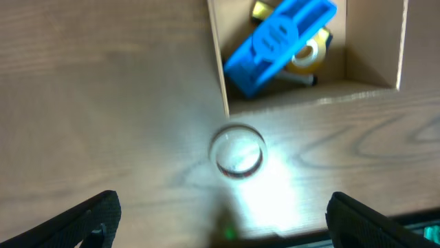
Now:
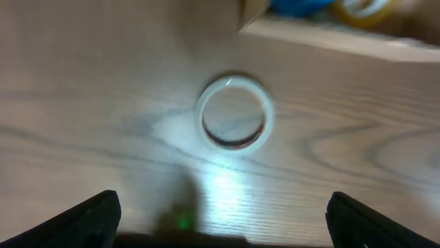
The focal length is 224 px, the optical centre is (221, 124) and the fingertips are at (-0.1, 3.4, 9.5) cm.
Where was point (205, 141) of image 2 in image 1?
[223, 177]
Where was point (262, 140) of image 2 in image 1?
[264, 165]
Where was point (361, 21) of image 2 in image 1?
[309, 68]
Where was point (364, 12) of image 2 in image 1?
[309, 59]
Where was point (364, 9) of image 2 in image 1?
[308, 58]
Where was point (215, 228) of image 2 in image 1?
[253, 232]
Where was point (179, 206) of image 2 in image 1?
[221, 224]
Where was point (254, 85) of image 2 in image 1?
[245, 131]
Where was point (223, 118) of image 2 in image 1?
[232, 158]
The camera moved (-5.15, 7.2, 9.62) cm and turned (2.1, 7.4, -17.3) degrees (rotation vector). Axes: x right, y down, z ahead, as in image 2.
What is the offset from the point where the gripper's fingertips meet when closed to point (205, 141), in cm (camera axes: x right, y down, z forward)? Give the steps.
In image 1: (223, 177)
Lens distortion: small
Without the rotation = (223, 177) rotated by (-2.1, -7.4, 17.3) degrees = (177, 180)
Parallax in y = 180 − 141 = 39 px
Pixels from centre = 180 − 124 = 56 px
Depth = (focal length × move down − pixels from centre × move ahead) ÷ parallax = (224 × 7.2 − 56 × 9.62) ÷ 39 = (1612.8 − 538.72) ÷ 39 = 1074.08 ÷ 39 = 27.5 cm
Right of the camera = (x − centre x) × depth ÷ focal length = (205 − 221) × 27.5 ÷ 224 = -2.0 cm
Down from the camera = (y − centre y) × depth ÷ focal length = (141 − 124) × 27.5 ÷ 224 = 2.1 cm
From the fingertips = (right, down, depth) − fingertips = (-2.0, 2.1, 27.5) − (-0.1, 3.4, 9.5) = (-1.9, -1.3, 18.0) cm
Between the fingers? no
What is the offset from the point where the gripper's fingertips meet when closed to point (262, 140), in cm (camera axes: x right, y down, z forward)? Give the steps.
In image 1: (264, 165)
Lens distortion: small
Without the rotation = (264, 165) rotated by (-2.1, -7.4, 17.3) degrees = (220, 179)
Parallax in x = 220 − 262 = -42 px
Pixels from centre = 220 − 221 = -1 px
Depth = (focal length × move right − pixels from centre × move ahead) ÷ parallax = (224 × (-5.15) − (-1) × 9.62) ÷ (-42) = (-1153.6 − (-9.62)) ÷ (-42) = -1143.98 ÷ (-42) = 27.2 cm
Right of the camera = (x − centre x) × depth ÷ focal length = (262 − 221) × 27.2 ÷ 224 = 5.0 cm
Down from the camera = (y − centre y) × depth ÷ focal length = (140 − 124) × 27.2 ÷ 224 = 1.9 cm
From the fingertips = (right, down, depth) − fingertips = (5.0, 1.9, 27.2) − (-0.1, 3.4, 9.5) = (5.1, -1.5, 17.7) cm
Between the fingers? no
